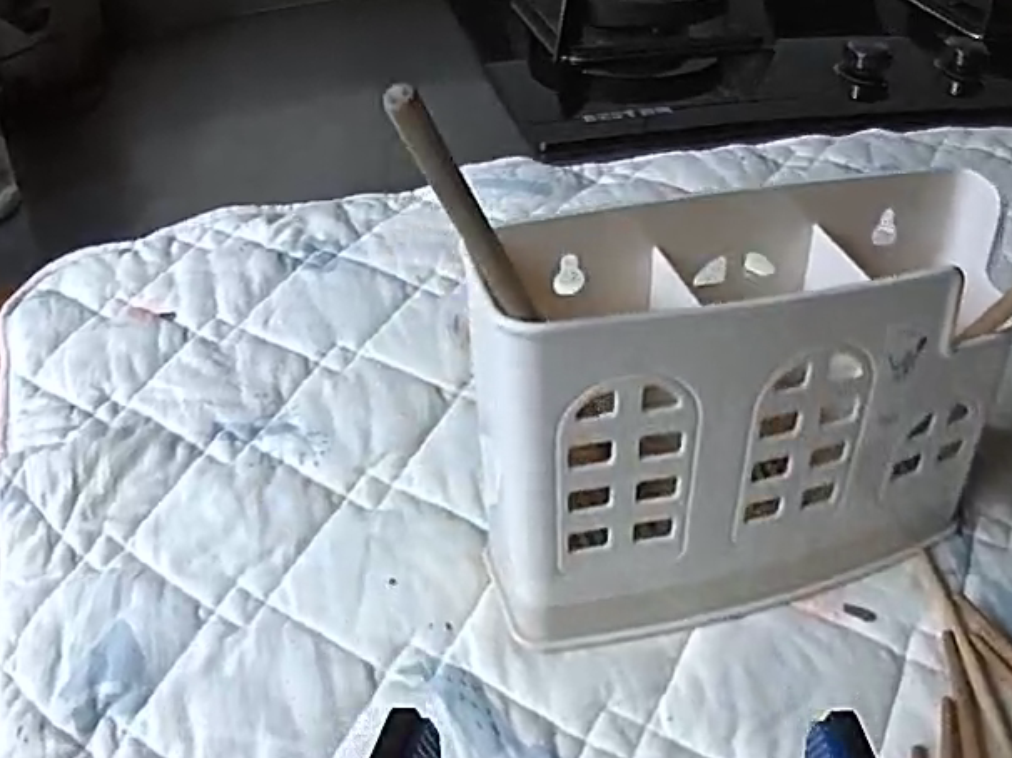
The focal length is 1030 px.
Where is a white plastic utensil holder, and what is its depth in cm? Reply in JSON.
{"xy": [738, 413], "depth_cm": 31.7}
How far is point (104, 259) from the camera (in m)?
0.559
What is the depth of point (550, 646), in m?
0.372
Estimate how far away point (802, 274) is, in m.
0.369
